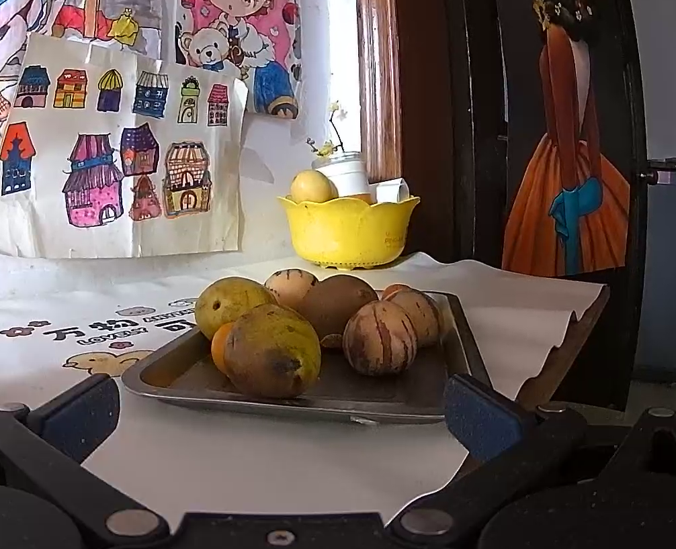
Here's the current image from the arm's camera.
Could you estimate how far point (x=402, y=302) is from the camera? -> I'd say 14.0 in.
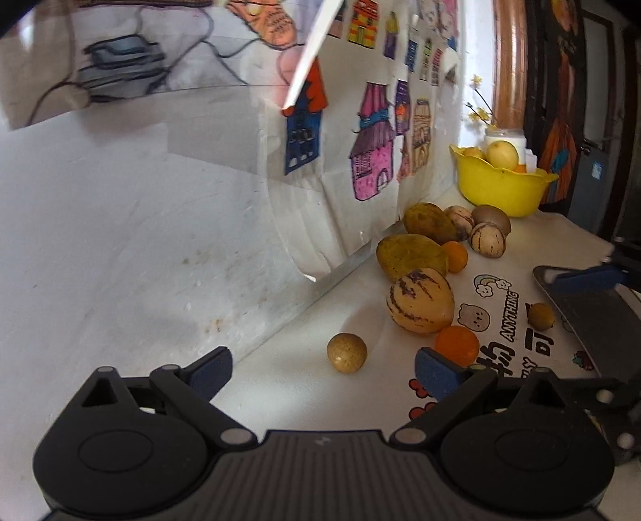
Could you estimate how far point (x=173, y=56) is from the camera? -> I'd say 3.6 in.
